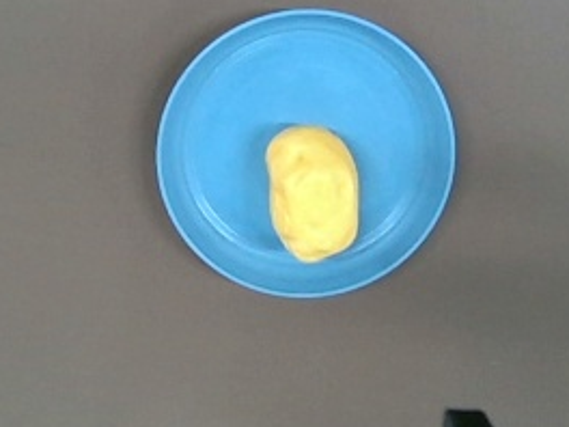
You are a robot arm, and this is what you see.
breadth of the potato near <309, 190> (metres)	0.057
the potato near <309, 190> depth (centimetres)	53.1
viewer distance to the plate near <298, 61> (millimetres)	553
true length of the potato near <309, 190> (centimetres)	8.7
